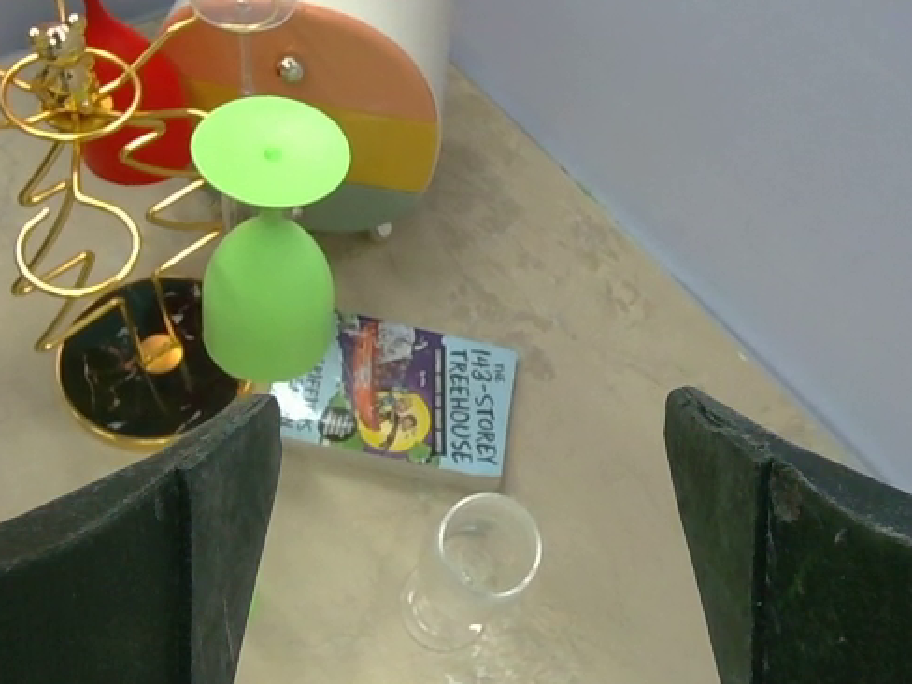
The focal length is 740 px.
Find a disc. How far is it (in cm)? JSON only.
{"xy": [268, 152], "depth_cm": 36.1}
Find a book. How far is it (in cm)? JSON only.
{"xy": [410, 397], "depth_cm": 62.0}
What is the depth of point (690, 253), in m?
0.763
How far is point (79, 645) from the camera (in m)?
0.076
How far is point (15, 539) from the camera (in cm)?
8.0
